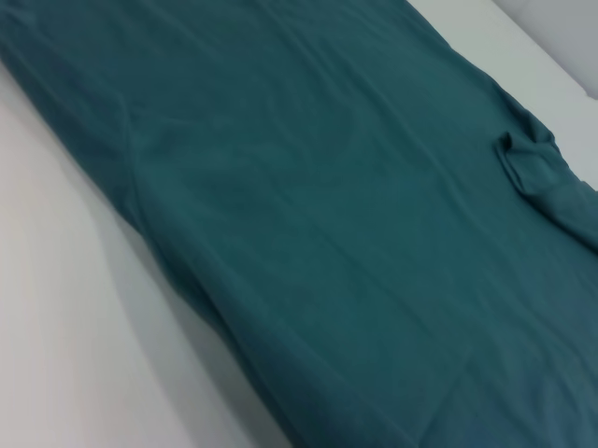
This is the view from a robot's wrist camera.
Relative to the camera, point (255,188) sits at a depth of 30 cm.
Going straight from point (462,335) to point (147,69) covers 23 cm.
Of point (147,69) and point (383,363), the more remote from the camera is point (147,69).
Of point (26,258) and point (462,335), the camera is farther from point (462,335).
